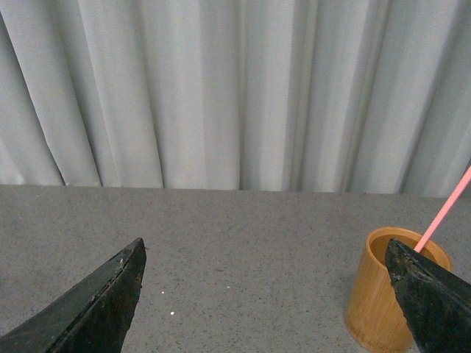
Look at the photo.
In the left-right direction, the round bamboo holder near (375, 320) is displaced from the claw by 5.8 inches right.
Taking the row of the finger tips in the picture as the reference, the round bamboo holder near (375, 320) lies below it.
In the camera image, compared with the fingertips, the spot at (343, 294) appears lower.
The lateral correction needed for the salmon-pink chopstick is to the right.
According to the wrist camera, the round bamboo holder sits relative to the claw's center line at 8.9 inches down.
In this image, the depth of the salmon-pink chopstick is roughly 12.1 inches.
